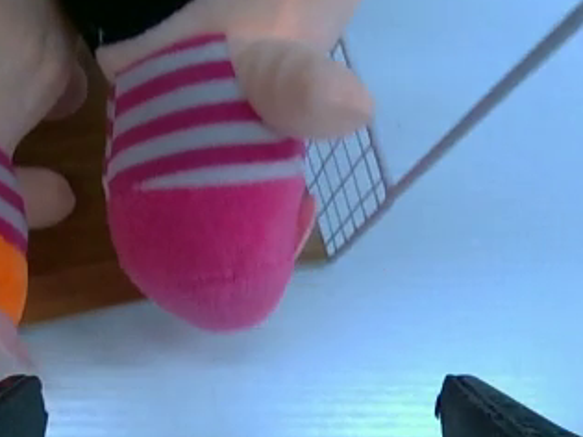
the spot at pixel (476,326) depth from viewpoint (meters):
0.322
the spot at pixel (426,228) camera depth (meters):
0.333
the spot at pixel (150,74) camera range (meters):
0.213
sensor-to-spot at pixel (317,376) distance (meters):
0.296
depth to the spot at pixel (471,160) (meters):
0.352
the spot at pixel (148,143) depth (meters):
0.209
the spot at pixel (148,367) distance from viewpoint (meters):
0.280
